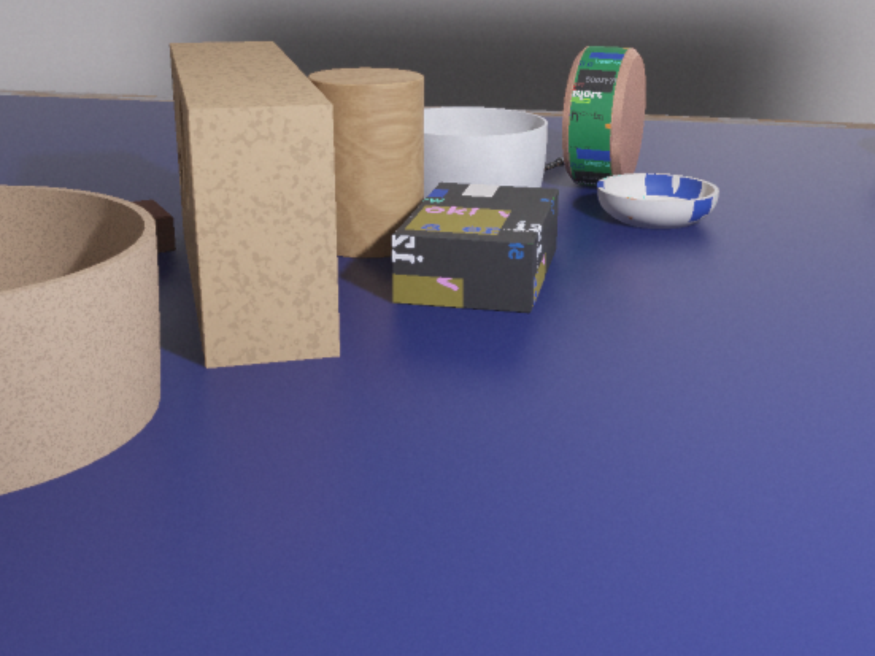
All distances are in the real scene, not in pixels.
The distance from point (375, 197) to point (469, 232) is 8.0cm.
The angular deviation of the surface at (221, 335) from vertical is 0°.
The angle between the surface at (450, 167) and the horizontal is 87°.
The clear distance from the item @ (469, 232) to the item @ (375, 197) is 0.7cm.
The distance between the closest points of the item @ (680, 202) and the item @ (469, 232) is 5.4cm.
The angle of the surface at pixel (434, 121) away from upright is 1°.
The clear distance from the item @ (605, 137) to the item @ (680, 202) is 1.3cm.
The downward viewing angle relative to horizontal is 21°.
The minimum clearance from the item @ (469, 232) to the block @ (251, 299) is 3.3cm.
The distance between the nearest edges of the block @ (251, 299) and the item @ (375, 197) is 1.2cm.
